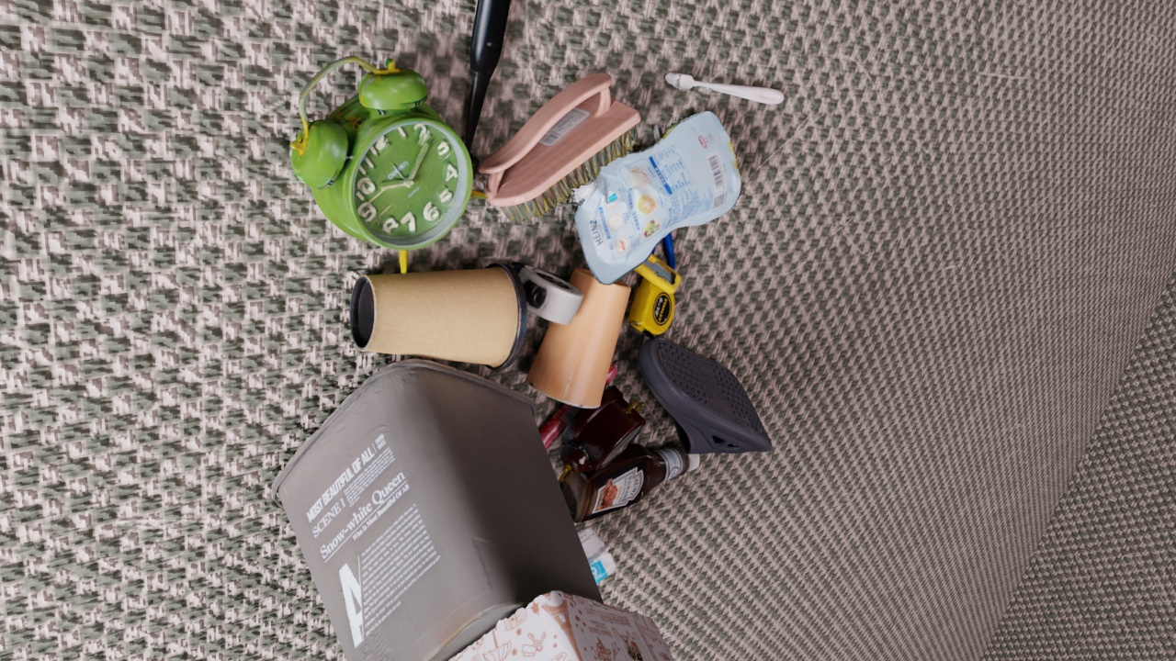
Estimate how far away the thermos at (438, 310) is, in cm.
70.2
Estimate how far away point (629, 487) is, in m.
0.984
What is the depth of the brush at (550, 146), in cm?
71.0
